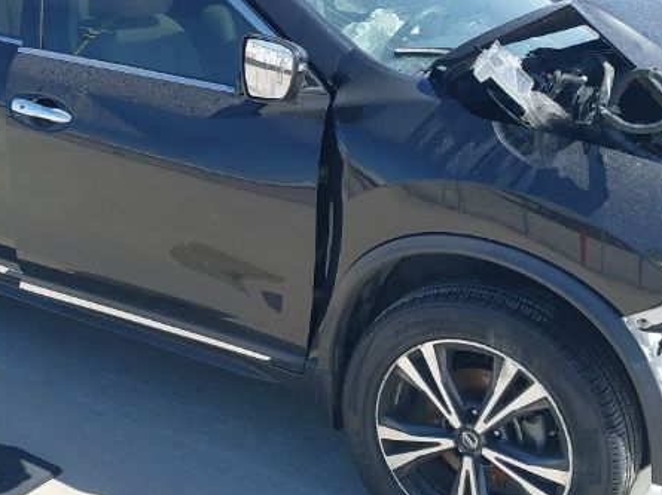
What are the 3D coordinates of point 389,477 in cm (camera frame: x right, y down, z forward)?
(18, 70, 324)

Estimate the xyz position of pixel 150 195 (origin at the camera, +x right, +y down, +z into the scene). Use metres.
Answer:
(-0.61, -0.18, 3.54)

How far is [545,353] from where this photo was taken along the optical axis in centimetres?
284

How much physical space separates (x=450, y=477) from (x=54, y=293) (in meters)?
1.68

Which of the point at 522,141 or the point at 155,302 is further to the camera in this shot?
the point at 155,302

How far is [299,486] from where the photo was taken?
360cm

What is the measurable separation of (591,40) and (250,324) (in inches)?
55.5

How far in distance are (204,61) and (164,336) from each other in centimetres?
97

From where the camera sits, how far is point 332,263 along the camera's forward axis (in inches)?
129

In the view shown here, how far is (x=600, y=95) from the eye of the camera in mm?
2856

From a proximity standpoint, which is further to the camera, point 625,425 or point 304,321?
point 304,321

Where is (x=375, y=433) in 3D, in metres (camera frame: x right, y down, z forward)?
(0.13, 0.56, 3.22)

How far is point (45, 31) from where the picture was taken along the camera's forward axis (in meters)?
3.82

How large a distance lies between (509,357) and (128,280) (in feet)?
4.80

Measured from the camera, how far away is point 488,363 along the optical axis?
10.0 ft

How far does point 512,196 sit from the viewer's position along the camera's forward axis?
9.40 feet

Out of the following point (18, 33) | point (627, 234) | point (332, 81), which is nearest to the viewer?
point (627, 234)

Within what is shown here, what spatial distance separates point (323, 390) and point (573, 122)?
1142mm

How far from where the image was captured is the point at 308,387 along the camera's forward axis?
339 centimetres

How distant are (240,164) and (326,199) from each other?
0.31m

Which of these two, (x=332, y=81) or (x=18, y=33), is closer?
(x=332, y=81)

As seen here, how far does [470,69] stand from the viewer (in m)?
3.05

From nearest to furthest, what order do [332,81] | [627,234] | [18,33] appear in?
1. [627,234]
2. [332,81]
3. [18,33]
